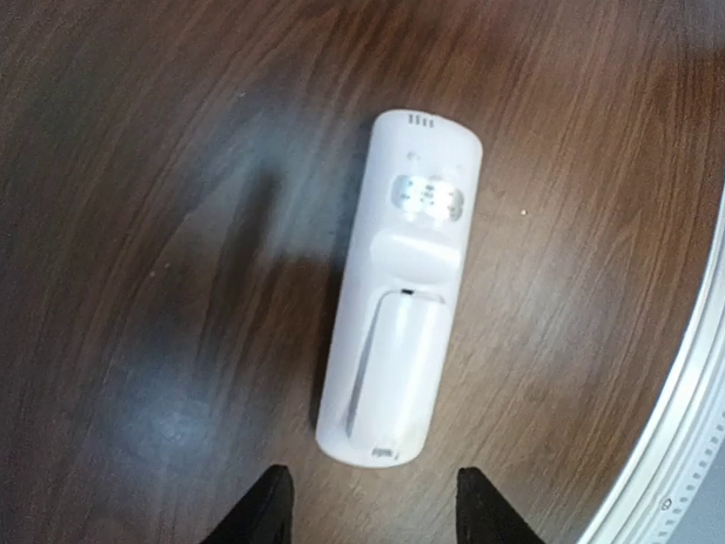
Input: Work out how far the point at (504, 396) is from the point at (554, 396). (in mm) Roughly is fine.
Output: approx 31 mm
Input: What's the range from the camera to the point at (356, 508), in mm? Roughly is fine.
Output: About 164 mm from the camera.
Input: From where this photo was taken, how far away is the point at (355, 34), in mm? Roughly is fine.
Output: I'd estimate 150 mm.
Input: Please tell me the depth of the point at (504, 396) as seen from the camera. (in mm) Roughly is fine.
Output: Approximately 173 mm.
